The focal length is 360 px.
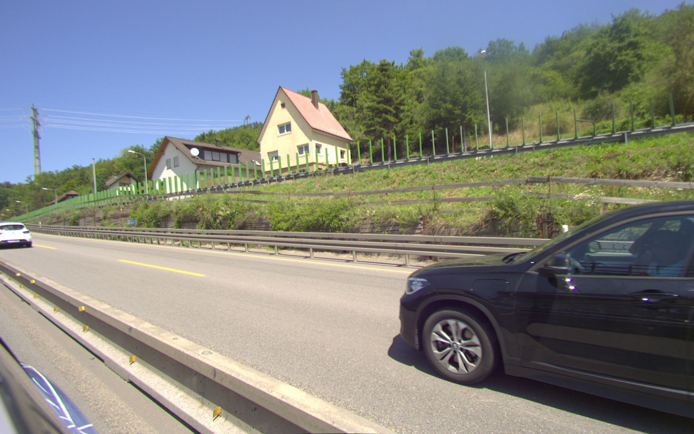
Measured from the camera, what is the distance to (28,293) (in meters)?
6.63

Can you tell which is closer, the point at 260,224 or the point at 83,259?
the point at 83,259

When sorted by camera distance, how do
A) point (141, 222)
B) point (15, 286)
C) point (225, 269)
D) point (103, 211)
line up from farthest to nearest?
point (103, 211)
point (141, 222)
point (225, 269)
point (15, 286)

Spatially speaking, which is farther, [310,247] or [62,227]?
[62,227]

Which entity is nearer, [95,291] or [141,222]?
[95,291]

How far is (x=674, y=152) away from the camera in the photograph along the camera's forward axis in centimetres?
1282

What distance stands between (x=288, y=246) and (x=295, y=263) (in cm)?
180

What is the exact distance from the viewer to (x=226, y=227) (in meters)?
19.4

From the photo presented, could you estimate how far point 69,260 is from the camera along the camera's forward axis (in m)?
14.0

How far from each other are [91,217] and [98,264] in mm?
24774

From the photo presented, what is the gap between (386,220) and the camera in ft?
43.4

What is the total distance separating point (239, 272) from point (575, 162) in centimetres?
1351

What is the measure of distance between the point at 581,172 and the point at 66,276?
1582 centimetres

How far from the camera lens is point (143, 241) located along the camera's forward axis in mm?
22403

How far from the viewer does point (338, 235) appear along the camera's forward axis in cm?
1227

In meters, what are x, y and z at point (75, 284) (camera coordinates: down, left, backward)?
(1.57, 6.24, -8.45)

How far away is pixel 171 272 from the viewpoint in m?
10.2

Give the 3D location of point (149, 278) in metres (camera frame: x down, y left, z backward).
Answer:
(1.55, 4.91, -9.23)

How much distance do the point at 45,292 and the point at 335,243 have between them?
769 cm

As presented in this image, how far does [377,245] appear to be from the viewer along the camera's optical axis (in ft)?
35.9

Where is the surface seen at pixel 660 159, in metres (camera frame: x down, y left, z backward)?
(-1.90, -11.17, -12.63)

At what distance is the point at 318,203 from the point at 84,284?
8.58 m

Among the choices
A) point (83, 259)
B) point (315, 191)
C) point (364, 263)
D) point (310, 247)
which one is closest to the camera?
point (364, 263)
